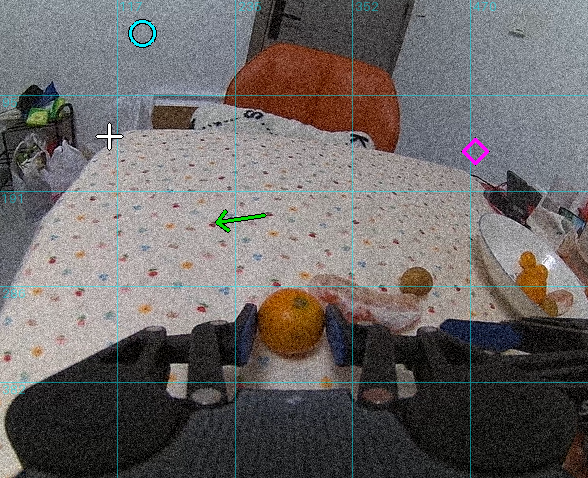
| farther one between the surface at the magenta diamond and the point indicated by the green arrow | The surface at the magenta diamond |
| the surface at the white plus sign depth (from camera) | 1212 mm |
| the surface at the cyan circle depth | 1090 mm |
